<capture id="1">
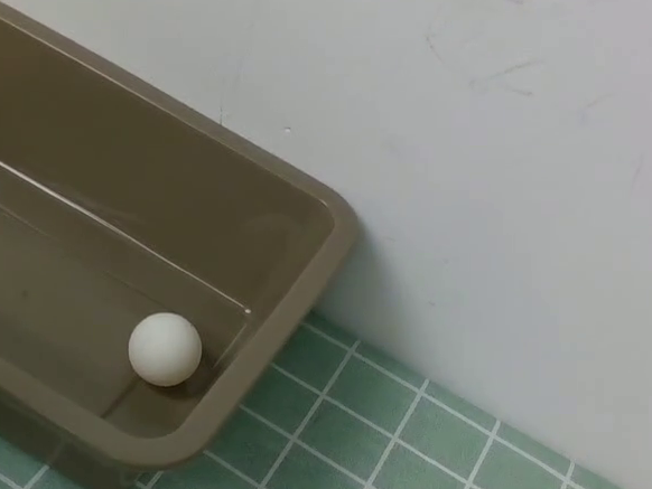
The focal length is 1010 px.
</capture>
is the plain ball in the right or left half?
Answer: left
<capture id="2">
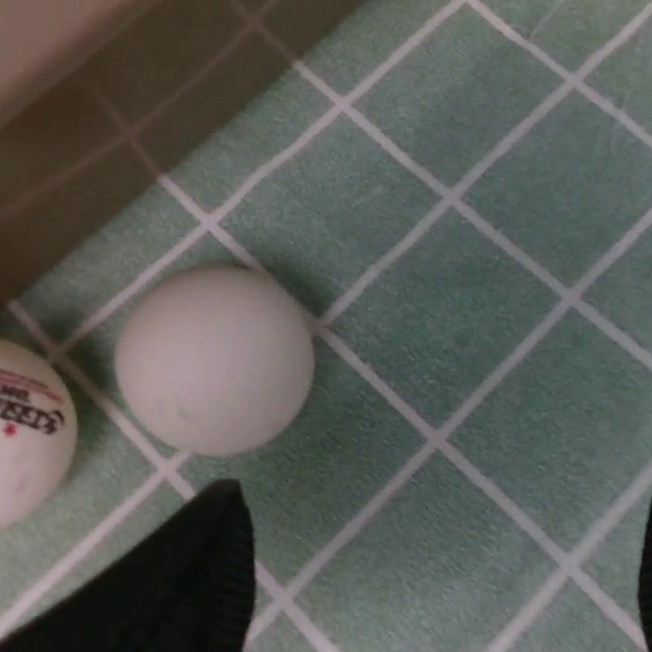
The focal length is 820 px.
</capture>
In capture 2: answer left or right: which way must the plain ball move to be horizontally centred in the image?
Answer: right
